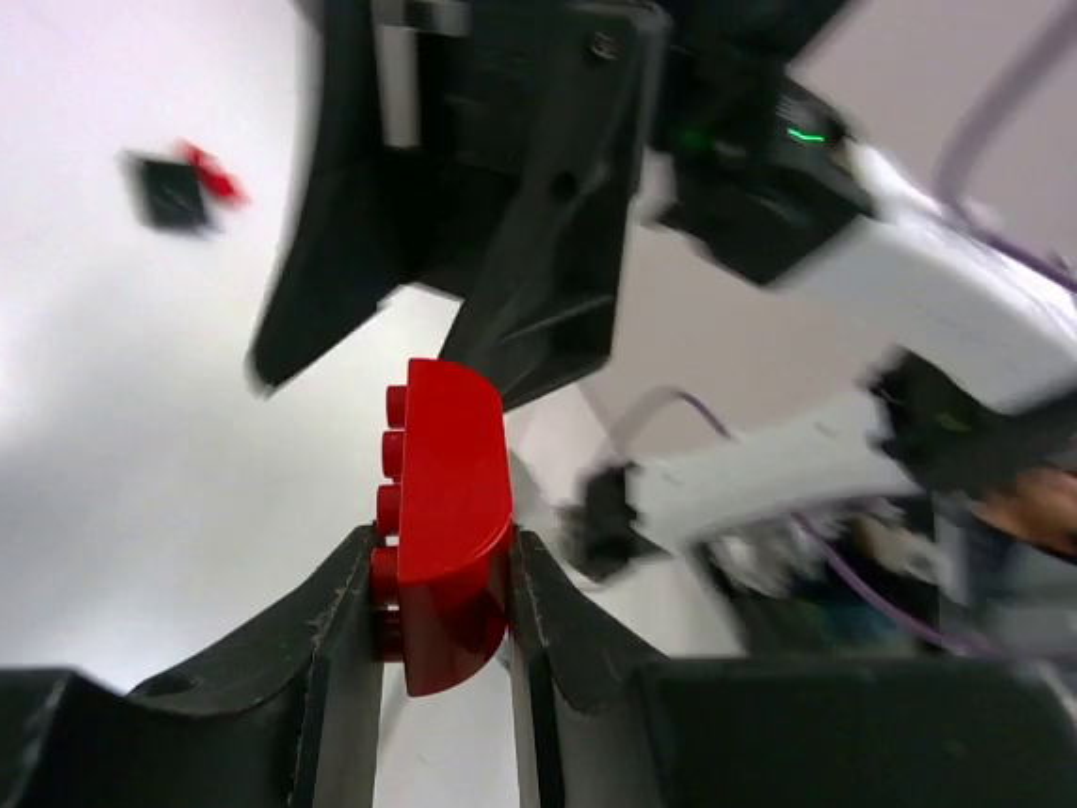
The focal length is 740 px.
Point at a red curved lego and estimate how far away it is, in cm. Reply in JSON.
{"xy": [439, 582], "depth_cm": 12.0}
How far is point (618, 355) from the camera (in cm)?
90.0
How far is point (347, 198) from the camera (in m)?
0.23
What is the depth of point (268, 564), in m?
0.49
